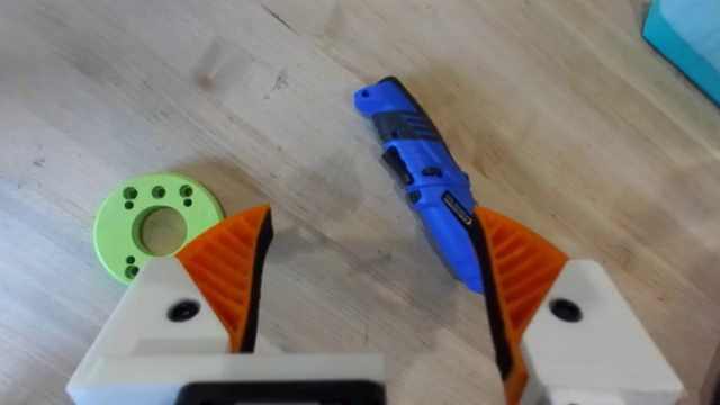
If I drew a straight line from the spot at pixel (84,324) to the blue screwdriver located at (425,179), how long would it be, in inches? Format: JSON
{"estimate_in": 10.7}

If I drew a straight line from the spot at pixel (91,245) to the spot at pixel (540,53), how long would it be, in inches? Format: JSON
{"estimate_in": 16.7}

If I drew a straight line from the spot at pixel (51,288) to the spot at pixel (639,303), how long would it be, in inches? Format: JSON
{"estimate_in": 19.9}

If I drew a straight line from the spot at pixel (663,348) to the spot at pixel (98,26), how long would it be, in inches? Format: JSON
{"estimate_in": 22.7}

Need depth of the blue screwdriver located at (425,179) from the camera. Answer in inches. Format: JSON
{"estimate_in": 12.6}

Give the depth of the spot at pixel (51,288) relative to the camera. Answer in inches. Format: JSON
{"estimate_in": 11.6}

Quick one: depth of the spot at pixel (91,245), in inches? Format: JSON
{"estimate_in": 11.9}

